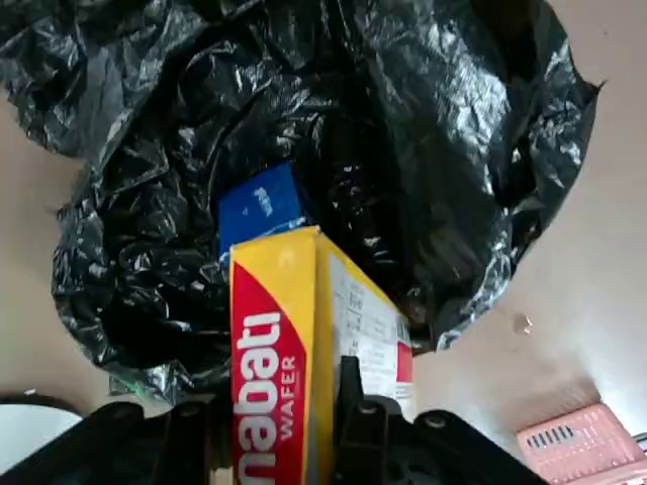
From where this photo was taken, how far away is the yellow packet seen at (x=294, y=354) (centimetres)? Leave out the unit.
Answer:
11
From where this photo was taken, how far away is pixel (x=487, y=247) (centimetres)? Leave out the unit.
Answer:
19
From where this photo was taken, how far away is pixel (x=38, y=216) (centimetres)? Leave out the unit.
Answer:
25
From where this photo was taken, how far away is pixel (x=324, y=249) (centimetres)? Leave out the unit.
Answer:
12
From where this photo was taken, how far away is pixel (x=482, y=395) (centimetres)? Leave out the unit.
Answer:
73
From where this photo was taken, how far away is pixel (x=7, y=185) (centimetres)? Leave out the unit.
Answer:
23
